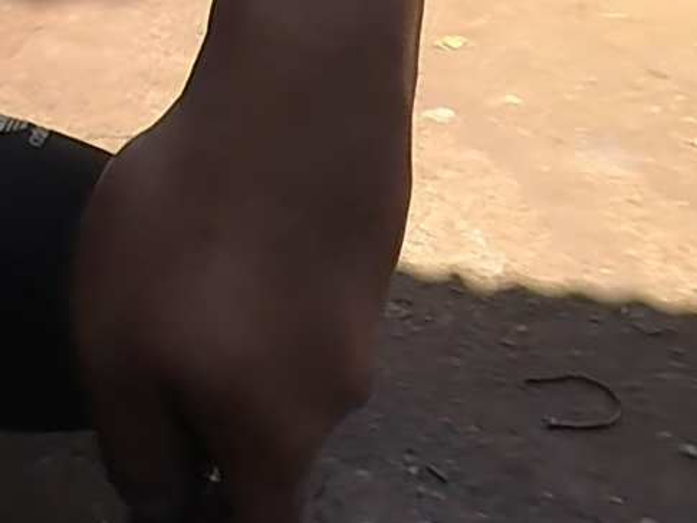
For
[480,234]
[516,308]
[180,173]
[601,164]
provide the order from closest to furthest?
[180,173], [516,308], [480,234], [601,164]

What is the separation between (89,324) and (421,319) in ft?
2.58

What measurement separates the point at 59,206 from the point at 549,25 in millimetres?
1588

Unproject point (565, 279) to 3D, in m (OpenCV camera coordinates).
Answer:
(0.278, 0.023, 1.070)

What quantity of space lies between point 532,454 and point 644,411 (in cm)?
15.6

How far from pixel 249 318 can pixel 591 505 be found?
672 millimetres

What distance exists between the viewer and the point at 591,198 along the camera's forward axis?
1266 mm

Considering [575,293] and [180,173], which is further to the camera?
[575,293]

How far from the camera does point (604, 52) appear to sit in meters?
1.84

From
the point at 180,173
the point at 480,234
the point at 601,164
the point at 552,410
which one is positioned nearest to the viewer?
the point at 180,173

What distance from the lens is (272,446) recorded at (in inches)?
7.46

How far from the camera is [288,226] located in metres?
0.17

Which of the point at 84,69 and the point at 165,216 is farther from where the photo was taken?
the point at 84,69

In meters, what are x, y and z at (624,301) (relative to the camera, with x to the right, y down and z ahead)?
(0.343, 0.049, 1.042)

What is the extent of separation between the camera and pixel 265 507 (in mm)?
207

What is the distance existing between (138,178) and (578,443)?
29.10 inches

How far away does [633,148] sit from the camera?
4.692 feet

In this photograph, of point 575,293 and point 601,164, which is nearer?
point 575,293

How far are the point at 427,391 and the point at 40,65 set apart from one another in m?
0.95

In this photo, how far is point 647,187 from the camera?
1.31 m

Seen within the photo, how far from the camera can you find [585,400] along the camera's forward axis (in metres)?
0.88

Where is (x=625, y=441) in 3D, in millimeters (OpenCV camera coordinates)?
(277, 181, 840)

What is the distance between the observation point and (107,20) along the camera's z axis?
62.75 inches
